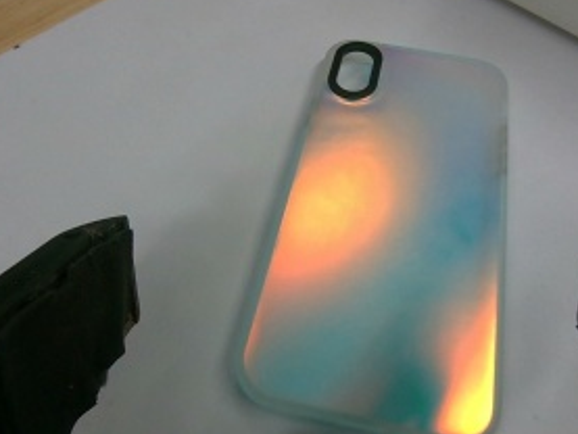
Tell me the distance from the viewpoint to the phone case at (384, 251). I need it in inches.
6.0
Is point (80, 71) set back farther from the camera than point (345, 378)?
Yes
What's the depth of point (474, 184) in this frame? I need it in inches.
6.4
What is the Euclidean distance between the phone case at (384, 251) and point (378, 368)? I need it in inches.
1.5
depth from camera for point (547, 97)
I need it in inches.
7.2
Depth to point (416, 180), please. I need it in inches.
6.5
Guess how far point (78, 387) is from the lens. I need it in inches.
2.9
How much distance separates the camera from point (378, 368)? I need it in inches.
5.2
